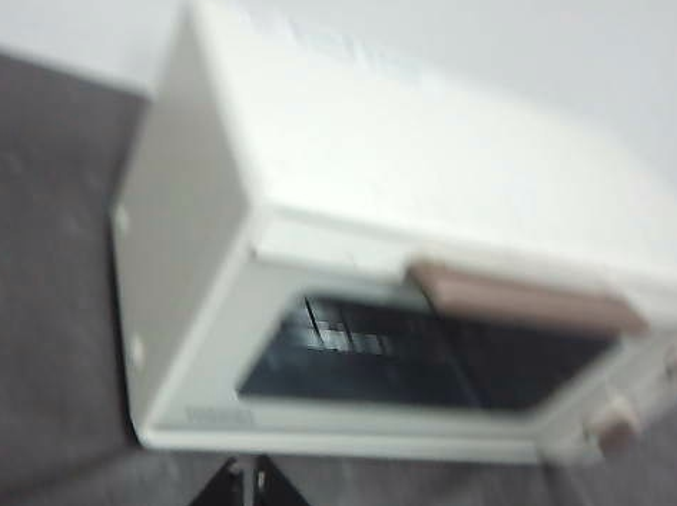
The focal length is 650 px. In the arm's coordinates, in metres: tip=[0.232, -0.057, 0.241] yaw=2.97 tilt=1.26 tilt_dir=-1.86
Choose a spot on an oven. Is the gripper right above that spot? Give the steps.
Oven: at (384, 278)
Going straight down, the gripper lands: below the image
Error right in the image ≈ 0.082 m
Error up in the image ≈ 0.155 m
Image right, in the arm's axes = (cos(yaw), sin(yaw)) = (cos(2.97), sin(2.97)) = (-0.985, 0.171)
Image up, in the arm's axes = (-sin(yaw), cos(yaw)) = (-0.171, -0.985)
Move = error right × image right + error up × image up = 0.082 × (-0.985, 0.171) + 0.155 × (-0.171, -0.985) = (-0.107, -0.139) m
New position = tip + move = (0.232, -0.057) + (-0.107, -0.139) = (0.125, -0.196) m
Length of the move = √((-0.107)² + (-0.139)²) = 0.175 m
Lined up (within 0.02 m)? 0.175 ≥ 0.02, so no
